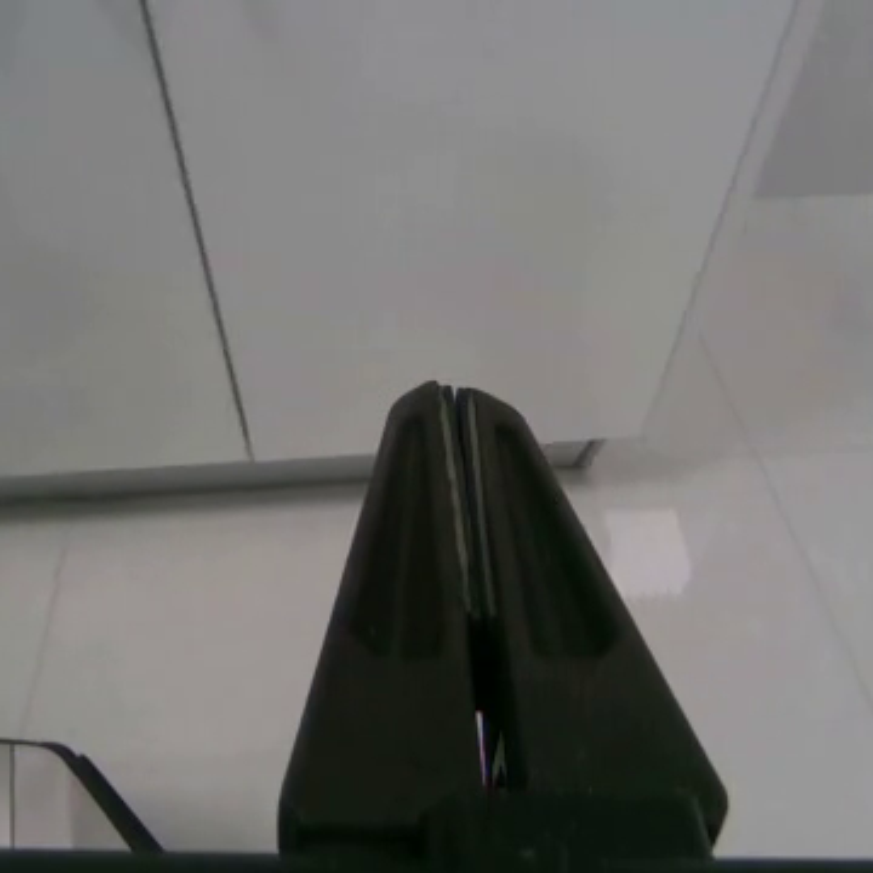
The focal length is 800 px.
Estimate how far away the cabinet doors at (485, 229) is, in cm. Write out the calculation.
Actual size ≈ 39.4 cm
Edge pixels: (204, 229), (714, 229)
Apparent size = 714 − 204 = 510 px
Distance from the camera = focal length × actual size / apparent size = 800 × 39.4 / 510 = 61.8 cm
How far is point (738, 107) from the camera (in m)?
0.549
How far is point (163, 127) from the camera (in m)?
0.516
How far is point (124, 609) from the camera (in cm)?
79.4
